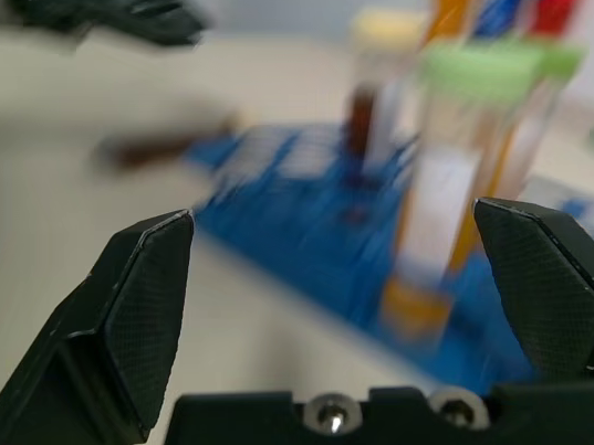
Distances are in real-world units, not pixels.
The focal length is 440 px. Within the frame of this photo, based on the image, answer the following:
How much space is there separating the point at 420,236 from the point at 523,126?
0.073 meters

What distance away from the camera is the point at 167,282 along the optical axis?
8.4cm

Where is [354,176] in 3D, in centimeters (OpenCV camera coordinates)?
(3.0, -2.4, 22.5)

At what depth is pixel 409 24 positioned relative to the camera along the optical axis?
200mm

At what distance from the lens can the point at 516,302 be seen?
0.281ft

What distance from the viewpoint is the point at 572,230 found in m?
0.076

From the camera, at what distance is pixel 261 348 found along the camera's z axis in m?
0.176

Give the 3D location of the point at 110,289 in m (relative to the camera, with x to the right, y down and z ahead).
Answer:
(-0.028, 0.010, 0.066)

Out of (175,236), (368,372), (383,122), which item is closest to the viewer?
(175,236)

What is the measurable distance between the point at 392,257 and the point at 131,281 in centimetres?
11.6

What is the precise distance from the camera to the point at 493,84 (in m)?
0.122

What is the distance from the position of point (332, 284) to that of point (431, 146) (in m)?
0.075

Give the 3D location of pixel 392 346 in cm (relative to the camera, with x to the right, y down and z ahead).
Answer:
(3.9, 5.1, 17.9)

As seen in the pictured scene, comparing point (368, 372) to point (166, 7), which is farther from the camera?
point (166, 7)

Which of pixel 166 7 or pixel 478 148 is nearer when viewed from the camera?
pixel 478 148

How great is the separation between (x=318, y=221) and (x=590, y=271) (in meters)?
0.122

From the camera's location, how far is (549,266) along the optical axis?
74 mm

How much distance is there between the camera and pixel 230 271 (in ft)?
0.709

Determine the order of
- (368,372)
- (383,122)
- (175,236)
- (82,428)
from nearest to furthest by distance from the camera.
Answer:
(82,428)
(175,236)
(368,372)
(383,122)

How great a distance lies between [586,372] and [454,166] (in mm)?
85

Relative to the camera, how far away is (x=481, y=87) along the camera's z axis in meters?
0.124

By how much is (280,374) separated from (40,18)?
20.6cm

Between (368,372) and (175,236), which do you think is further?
(368,372)
